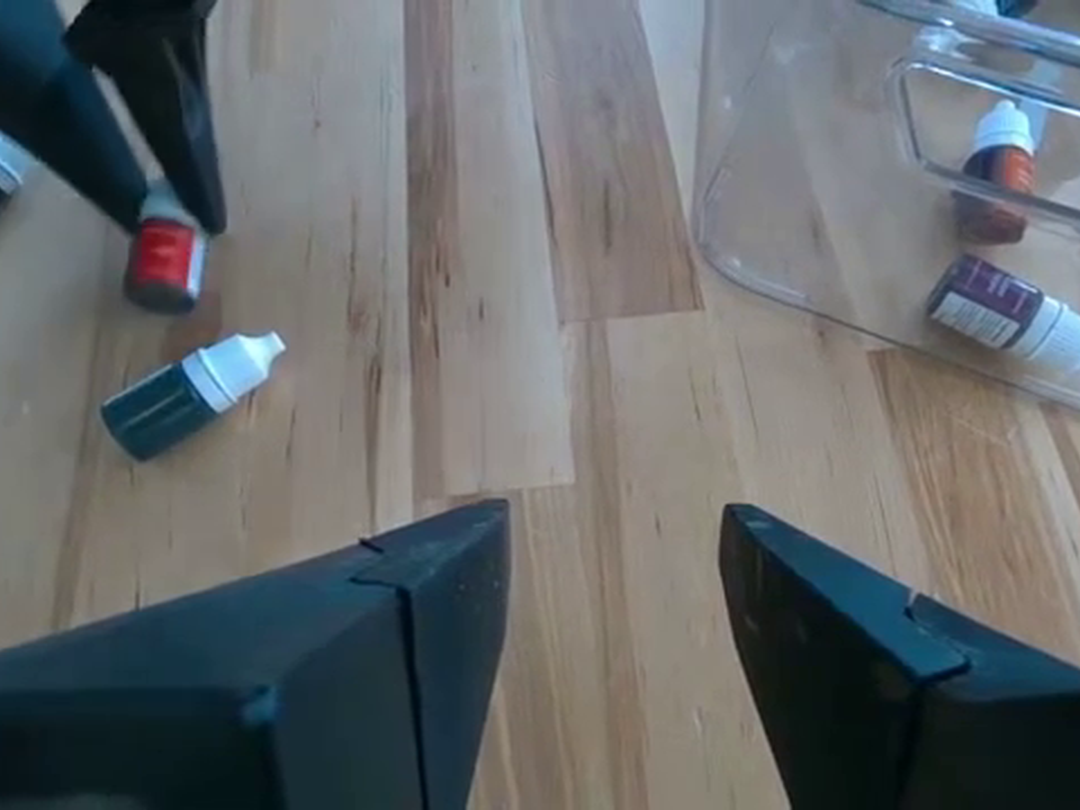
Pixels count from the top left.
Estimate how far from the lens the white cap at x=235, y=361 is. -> The distance between the lens and the white cap at x=235, y=361 is 19.8 cm.
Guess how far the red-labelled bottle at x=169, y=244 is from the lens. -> The camera is separated from the red-labelled bottle at x=169, y=244 by 20.7 cm.
